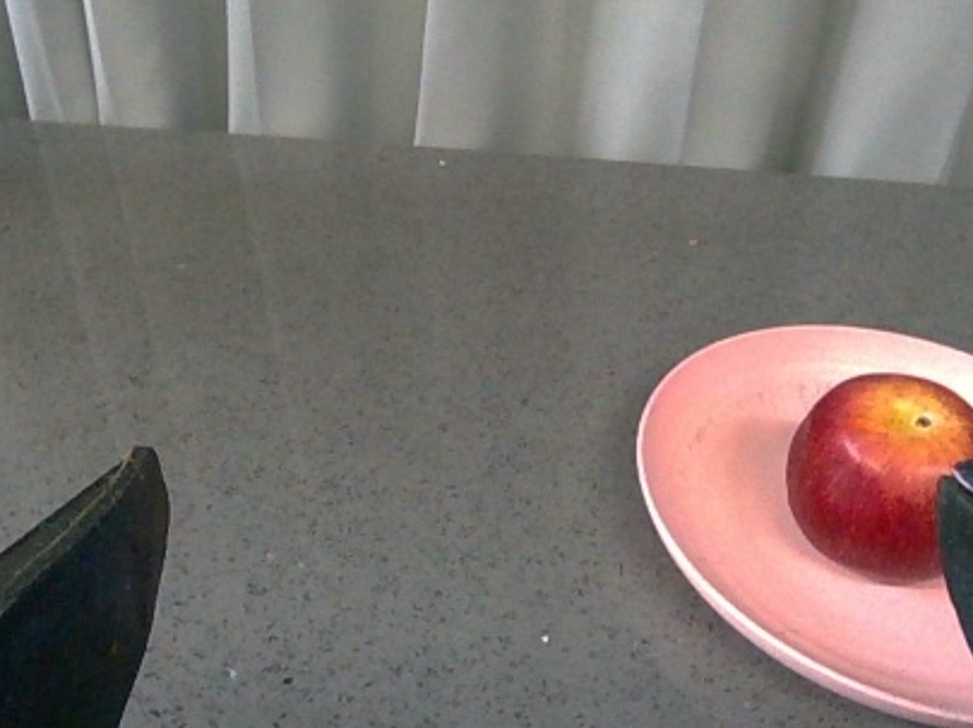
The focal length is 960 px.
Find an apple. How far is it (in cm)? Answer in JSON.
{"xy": [875, 443], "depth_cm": 36.1}
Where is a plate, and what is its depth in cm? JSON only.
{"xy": [858, 633], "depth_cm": 36.3}
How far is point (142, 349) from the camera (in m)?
0.527
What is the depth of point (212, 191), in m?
0.696
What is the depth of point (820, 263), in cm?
60.9
